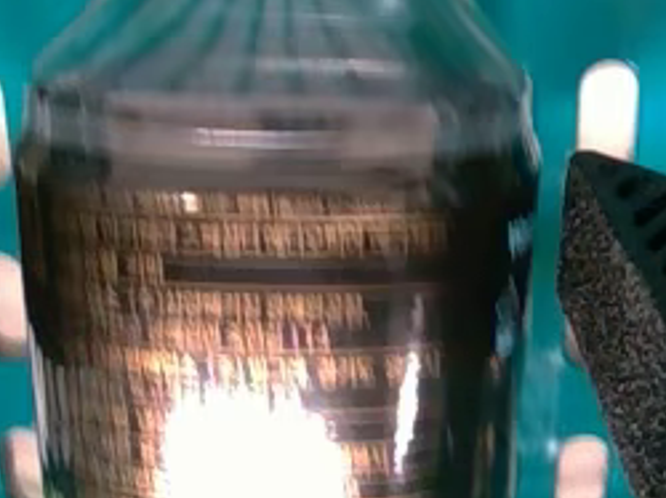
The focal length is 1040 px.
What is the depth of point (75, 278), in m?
0.120
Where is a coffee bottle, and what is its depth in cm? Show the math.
Pixel: (262, 342)
Edges: (25, 271), (526, 271)
Apparent span = 526 - 25 = 501 px
Actual span ~ 6.1 cm
Distance = focal length * actual span / apparent span = 1040 * 6.1 / 501 = 12.7 cm
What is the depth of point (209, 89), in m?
0.116
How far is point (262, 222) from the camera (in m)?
0.113
